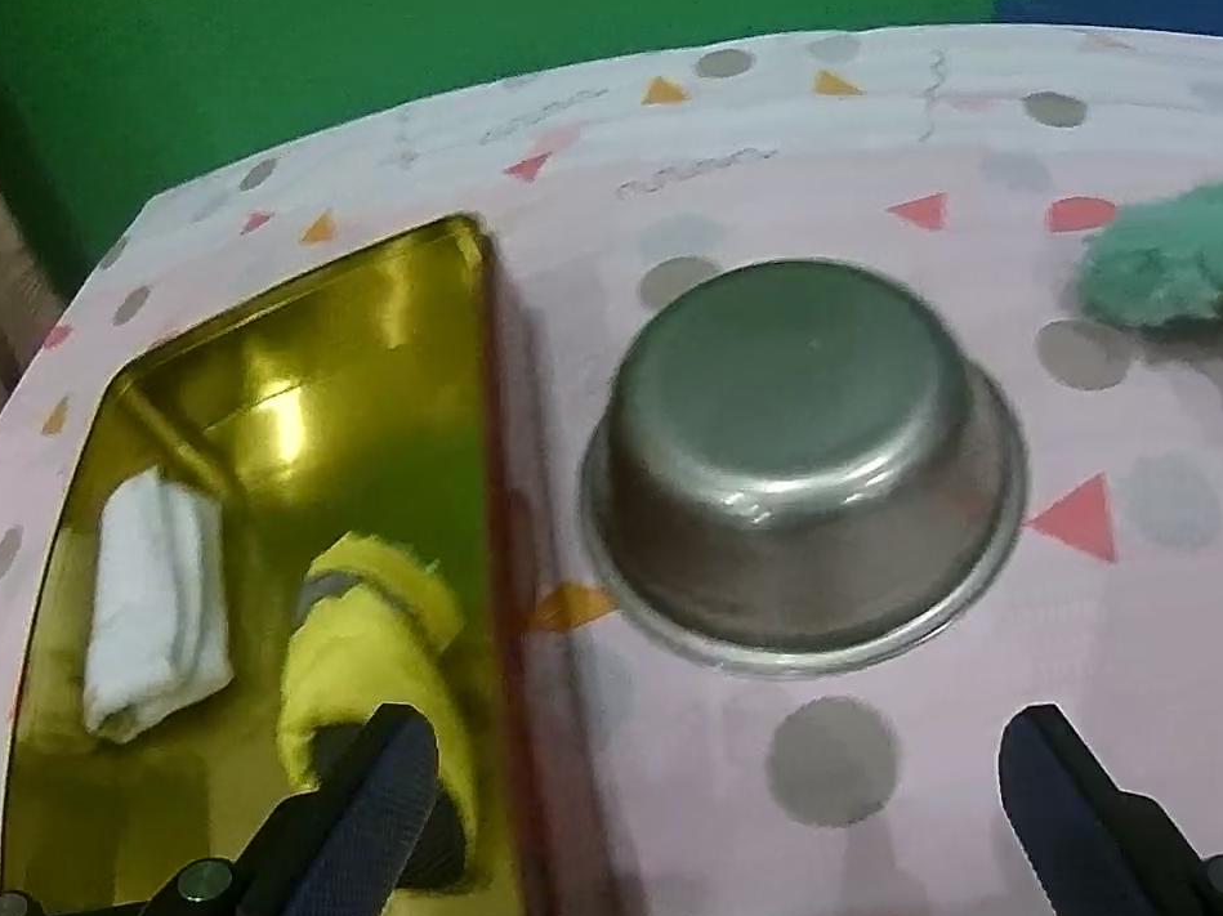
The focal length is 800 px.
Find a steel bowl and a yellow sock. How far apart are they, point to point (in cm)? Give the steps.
Steel bowl: at (802, 448), depth ≈ 18.0 cm
Yellow sock: at (376, 642), depth ≈ 17.2 cm
Offset across the image ≈ 10.9 cm
Depth offset = 18.0 - 17.2 = 0.8 cm
Distance = sqrt(offset across the image^2 + depth offset^2) = sqrt(10.9^2 + 0.8^2) = 10.9 cm
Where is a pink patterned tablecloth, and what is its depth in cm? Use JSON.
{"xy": [853, 912], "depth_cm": 15.6}
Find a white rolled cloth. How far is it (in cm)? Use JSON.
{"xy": [151, 603], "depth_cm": 20.2}
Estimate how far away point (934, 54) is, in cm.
35.1
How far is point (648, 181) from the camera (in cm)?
32.4
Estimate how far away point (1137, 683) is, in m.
0.17
